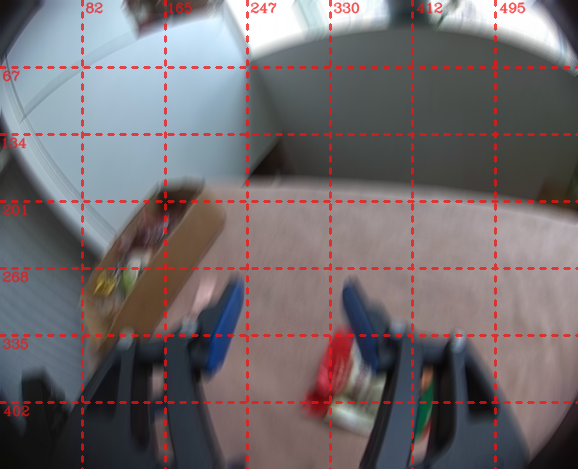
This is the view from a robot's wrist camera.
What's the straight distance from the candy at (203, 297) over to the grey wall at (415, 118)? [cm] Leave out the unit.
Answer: 63.5
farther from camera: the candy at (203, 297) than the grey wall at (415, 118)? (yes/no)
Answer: No.
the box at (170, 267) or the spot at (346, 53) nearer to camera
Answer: box at (170, 267)
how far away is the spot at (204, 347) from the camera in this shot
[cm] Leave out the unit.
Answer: 6.9
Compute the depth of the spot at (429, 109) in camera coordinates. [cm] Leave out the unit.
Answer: 44.2
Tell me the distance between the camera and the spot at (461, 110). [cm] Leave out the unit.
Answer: 39.0
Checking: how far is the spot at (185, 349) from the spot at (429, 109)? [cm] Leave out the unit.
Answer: 66.0
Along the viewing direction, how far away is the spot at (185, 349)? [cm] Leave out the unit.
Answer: 6.2
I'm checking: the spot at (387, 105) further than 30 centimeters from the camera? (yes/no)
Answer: Yes.
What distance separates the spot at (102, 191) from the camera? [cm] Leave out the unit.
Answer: 30.6
